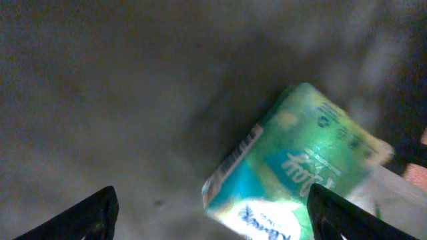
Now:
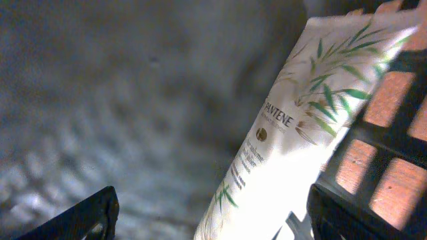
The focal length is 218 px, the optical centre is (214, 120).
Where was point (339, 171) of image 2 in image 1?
out of view
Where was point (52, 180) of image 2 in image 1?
out of view
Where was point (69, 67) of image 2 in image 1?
[53, 214]
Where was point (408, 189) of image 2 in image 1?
out of view
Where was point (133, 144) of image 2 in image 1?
out of view
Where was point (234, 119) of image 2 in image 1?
out of view
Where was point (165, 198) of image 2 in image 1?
out of view
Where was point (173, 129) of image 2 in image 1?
out of view
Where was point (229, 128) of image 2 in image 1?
out of view
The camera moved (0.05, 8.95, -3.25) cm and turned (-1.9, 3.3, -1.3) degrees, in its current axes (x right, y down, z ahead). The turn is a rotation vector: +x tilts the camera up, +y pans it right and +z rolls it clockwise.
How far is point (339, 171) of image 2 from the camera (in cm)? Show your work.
Same point in image 1: out of view, so can't triangulate
Depth ≈ 11.6 cm
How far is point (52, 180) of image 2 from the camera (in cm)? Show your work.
Same point in image 1: out of view, so can't triangulate
Depth ≈ 17.8 cm
